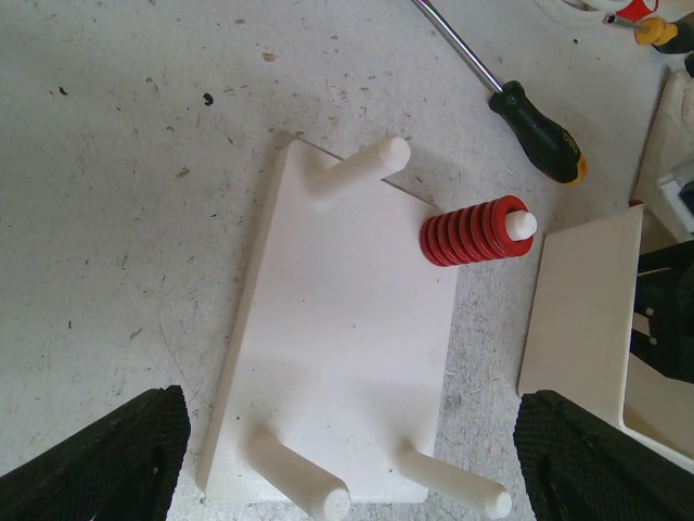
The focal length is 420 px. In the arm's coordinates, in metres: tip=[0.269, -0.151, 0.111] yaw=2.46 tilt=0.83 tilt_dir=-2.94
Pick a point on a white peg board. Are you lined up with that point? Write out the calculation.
White peg board: at (347, 327)
Spot straight below the gripper: (228, 379)
Error right in the image ≈ 0.056 m
Error up in the image ≈ 0.021 m
Image right, in the arm's axes = (cos(yaw), sin(yaw)) = (cos(2.46), sin(2.46)) = (-0.777, 0.630)
Image up, in the arm's axes = (-sin(yaw), cos(yaw)) = (-0.630, -0.777)
Move = error right × image right + error up × image up = 0.056 × (-0.777, 0.630) + 0.021 × (-0.630, -0.777) = (-0.057, 0.019) m
Goal = tip + move = (0.269, -0.151) + (-0.057, 0.019) = (0.212, -0.132) m
Distance to move = √((-0.057)² + 0.019²) = 0.060 m
Lined up (within 0.02 m)? 0.060 ≥ 0.02, so no
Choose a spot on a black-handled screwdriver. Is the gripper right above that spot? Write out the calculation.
Black-handled screwdriver: at (537, 130)
Spot straight below the gripper: (228, 379)
Error right in the image ≈ 0.215 m
Error up in the image ≈ 0.162 m
Image right, in the arm's axes = (cos(yaw), sin(yaw)) = (cos(2.46), sin(2.46)) = (-0.777, 0.630)
Image up, in the arm's axes = (-sin(yaw), cos(yaw)) = (-0.630, -0.777)
Move = error right × image right + error up × image up = 0.215 × (-0.777, 0.630) + 0.162 × (-0.630, -0.777) = (-0.269, 0.010) m
Goal = tip + move = (0.269, -0.151) + (-0.269, 0.010) = (0.000, -0.141) m
Distance to move = √((-0.269)² + 0.010²) = 0.269 m
Lined up (within 0.02 m)? 0.269 ≥ 0.02, so no
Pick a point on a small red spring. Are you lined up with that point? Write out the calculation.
Small red spring: at (472, 232)
Spot straight below the gripper: (228, 379)
Error right in the image ≈ 0.105 m
Error up in the image ≈ 0.066 m
Image right, in the arm's axes = (cos(yaw), sin(yaw)) = (cos(2.46), sin(2.46)) = (-0.777, 0.630)
Image up, in the arm's axes = (-sin(yaw), cos(yaw)) = (-0.630, -0.777)
Move = error right × image right + error up × image up = 0.105 × (-0.777, 0.630) + 0.066 × (-0.630, -0.777) = (-0.123, 0.015) m
Goal = tip + move = (0.269, -0.151) + (-0.123, 0.015) = (0.146, -0.136) m
Distance to move = √((-0.123)² + 0.015²) = 0.124 m
Lined up (within 0.02 m)? 0.124 ≥ 0.02, so no
